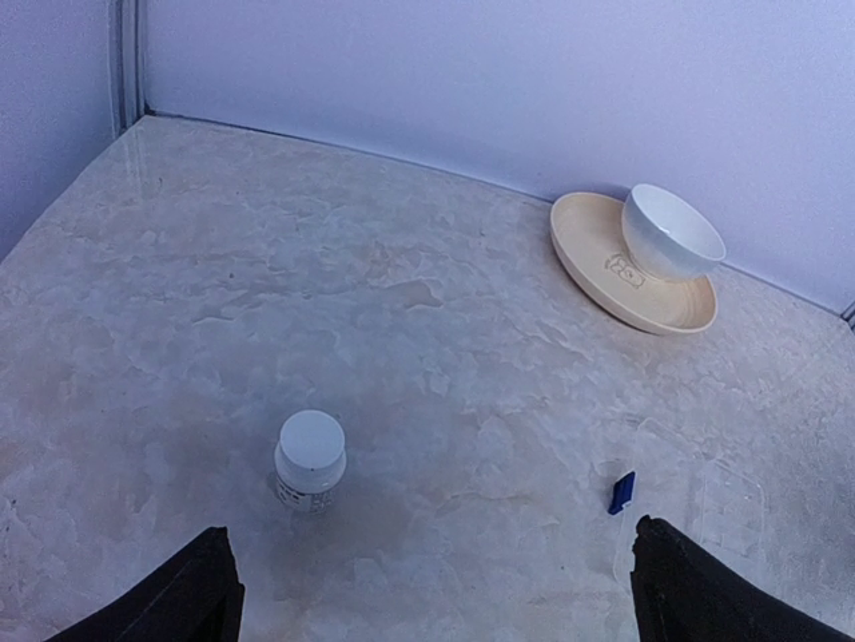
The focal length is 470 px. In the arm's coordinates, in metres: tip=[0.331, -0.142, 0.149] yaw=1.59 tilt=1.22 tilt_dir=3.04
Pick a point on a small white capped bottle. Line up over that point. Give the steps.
Small white capped bottle: pixel (310, 458)
Where the gripper would land: (347, 621)
Gap right in the picture ~ -0.027 m
Gap up in the picture ~ 0.061 m
Picture right, in the arm's axes = (cos(yaw), sin(yaw)) = (cos(1.59), sin(1.59)) = (-0.019, 1.000)
Picture up, in the arm's axes = (-sin(yaw), cos(yaw)) = (-1.000, -0.019)
Move = gap right * picture right + gap up * picture up = -0.027 * (-0.019, 1.000) + 0.061 * (-1.000, -0.019) = (-0.060, -0.028) m
New position = tip + move = (0.331, -0.142) + (-0.060, -0.028) = (0.271, -0.170) m
Length of the move = sqrt((-0.060)**2 + (-0.028)**2) = 0.066 m
Lined up already (within 0.02 m)? 0.066 >= 0.02, so no
